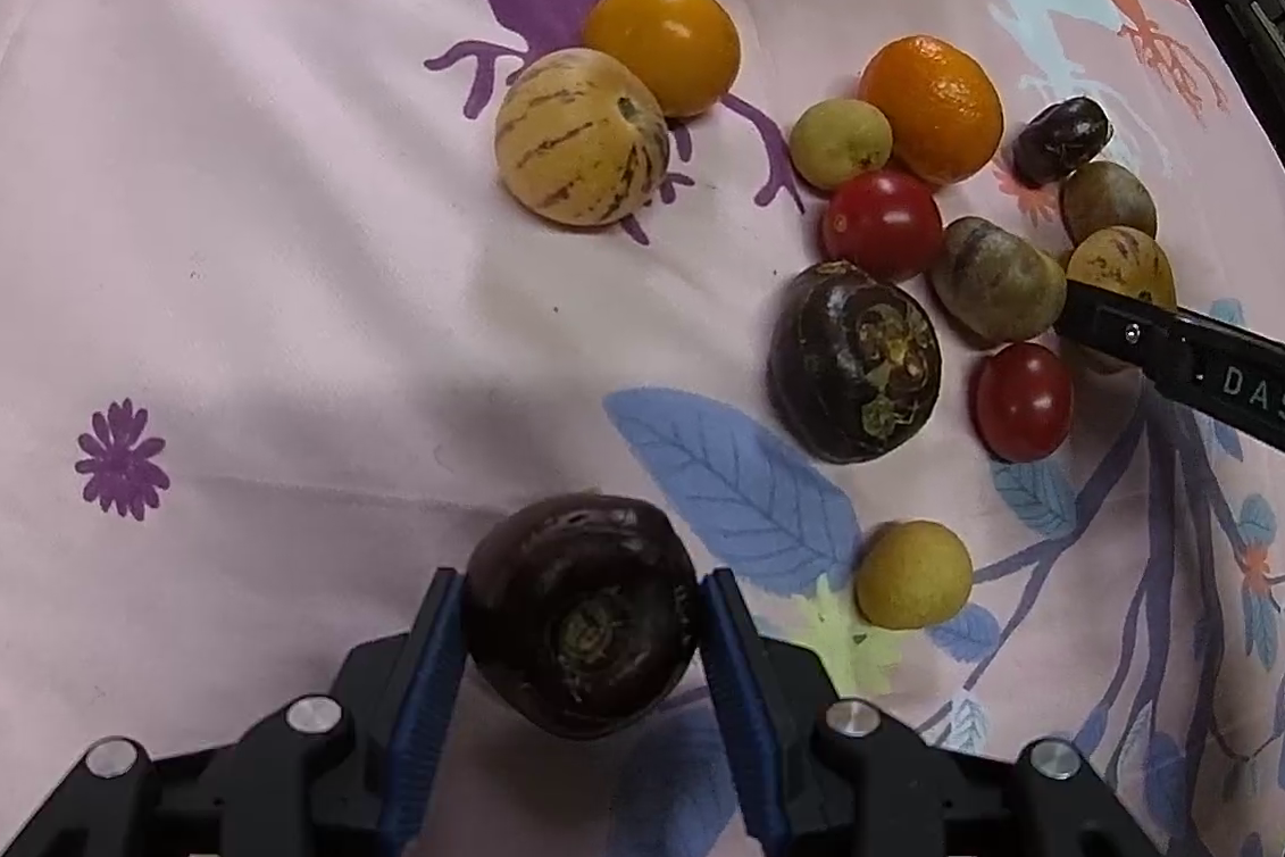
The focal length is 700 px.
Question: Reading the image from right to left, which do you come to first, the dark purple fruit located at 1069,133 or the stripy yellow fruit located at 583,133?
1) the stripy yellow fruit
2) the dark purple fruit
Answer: 2

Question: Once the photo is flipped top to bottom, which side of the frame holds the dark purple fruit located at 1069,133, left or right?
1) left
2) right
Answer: 2

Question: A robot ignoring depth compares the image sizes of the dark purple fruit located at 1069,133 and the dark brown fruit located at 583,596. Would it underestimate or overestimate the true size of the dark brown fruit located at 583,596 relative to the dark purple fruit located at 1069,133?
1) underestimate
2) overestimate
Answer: 2

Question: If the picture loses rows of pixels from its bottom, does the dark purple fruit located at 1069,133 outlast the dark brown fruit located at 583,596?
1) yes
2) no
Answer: 1

